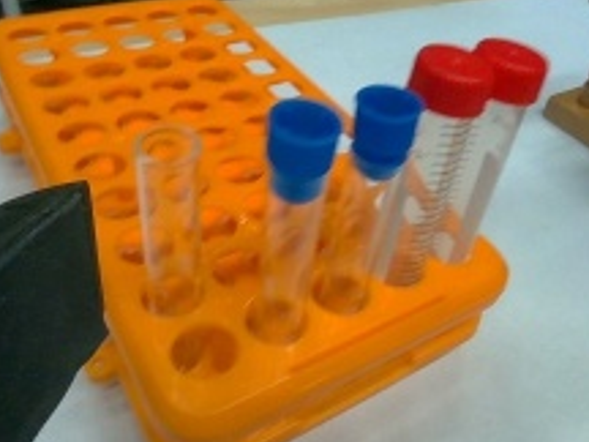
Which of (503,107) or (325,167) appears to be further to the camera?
(503,107)

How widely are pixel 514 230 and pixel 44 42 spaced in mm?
243

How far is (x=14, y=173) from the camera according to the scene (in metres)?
0.28

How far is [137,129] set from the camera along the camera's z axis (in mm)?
243

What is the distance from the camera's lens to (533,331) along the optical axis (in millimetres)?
239

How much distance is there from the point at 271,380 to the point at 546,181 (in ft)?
0.73

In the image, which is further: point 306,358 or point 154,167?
point 306,358

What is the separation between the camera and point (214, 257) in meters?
0.19

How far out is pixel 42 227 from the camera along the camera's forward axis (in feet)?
0.25

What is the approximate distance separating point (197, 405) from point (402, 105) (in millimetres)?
90

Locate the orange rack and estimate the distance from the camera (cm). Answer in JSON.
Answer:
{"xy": [164, 88], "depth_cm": 27.1}

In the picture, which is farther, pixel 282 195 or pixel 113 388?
pixel 113 388

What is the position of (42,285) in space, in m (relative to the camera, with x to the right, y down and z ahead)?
(-0.031, 0.008, 0.076)

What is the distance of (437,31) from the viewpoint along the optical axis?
1.470 ft

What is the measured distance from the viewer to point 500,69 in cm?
14.9

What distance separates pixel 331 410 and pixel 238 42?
19.3cm

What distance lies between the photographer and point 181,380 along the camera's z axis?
15.8cm

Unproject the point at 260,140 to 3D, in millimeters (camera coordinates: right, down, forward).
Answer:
(-13, -33, 238)
